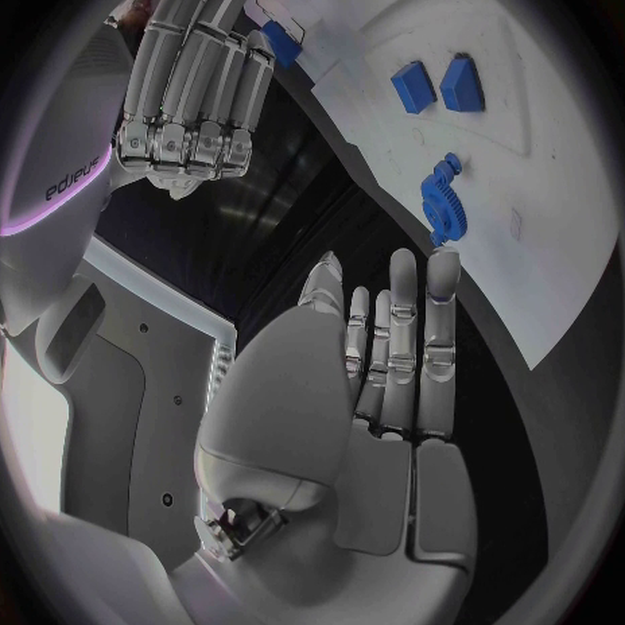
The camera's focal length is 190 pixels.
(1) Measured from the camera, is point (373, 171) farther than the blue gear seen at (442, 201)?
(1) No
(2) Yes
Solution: 2
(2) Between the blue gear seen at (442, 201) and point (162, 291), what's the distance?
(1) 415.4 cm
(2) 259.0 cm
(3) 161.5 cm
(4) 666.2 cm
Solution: 3
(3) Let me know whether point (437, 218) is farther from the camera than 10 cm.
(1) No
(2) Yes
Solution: 2
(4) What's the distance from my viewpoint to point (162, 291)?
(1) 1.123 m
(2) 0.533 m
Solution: 1
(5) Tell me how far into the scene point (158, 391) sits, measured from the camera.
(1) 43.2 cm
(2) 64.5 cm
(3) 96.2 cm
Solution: 3
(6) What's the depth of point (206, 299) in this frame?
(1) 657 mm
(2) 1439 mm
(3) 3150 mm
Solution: 2
